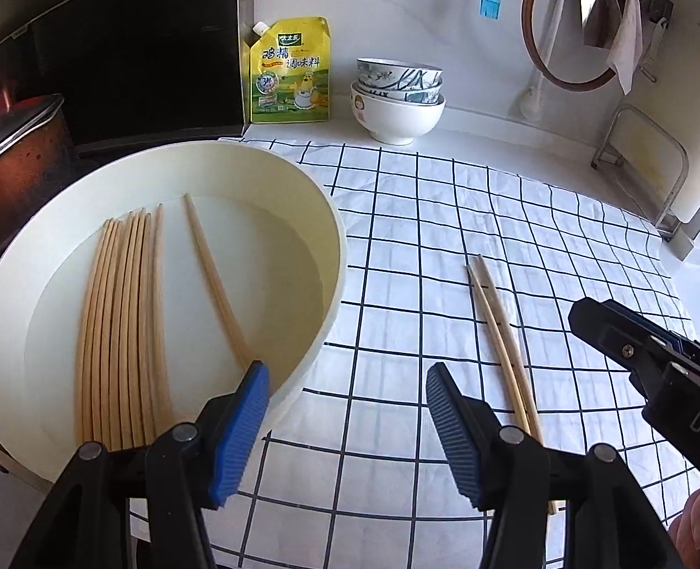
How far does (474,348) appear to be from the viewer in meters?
0.25

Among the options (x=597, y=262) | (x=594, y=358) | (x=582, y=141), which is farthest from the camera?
(x=582, y=141)

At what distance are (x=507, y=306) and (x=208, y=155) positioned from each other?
30.3 centimetres

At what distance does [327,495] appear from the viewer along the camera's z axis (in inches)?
6.75

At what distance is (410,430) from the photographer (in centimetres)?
20.3

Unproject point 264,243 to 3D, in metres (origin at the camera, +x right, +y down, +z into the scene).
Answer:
(-0.070, -0.034, 0.269)

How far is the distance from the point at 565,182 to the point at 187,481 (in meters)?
0.60

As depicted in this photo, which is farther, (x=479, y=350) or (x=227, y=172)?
(x=227, y=172)

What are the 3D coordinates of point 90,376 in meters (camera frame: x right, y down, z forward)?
(-0.175, 0.062, 0.173)

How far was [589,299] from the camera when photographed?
12.3 cm

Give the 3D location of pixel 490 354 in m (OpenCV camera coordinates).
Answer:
(0.111, 0.055, 0.246)

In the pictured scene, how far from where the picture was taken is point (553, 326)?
267 mm

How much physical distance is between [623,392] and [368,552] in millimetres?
256

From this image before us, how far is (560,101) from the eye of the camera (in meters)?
0.46

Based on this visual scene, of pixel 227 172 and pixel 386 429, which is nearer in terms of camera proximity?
pixel 386 429

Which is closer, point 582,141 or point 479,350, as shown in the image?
point 479,350

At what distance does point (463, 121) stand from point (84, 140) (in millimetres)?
689

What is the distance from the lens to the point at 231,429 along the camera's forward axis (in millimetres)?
79

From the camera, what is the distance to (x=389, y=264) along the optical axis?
29.7 cm

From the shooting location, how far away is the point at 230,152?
0.888 feet

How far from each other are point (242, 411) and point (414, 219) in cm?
29.1

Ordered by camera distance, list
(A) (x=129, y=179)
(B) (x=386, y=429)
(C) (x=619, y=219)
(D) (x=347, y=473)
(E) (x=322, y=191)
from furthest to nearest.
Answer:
(C) (x=619, y=219), (A) (x=129, y=179), (E) (x=322, y=191), (B) (x=386, y=429), (D) (x=347, y=473)

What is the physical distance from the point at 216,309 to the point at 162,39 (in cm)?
41.9
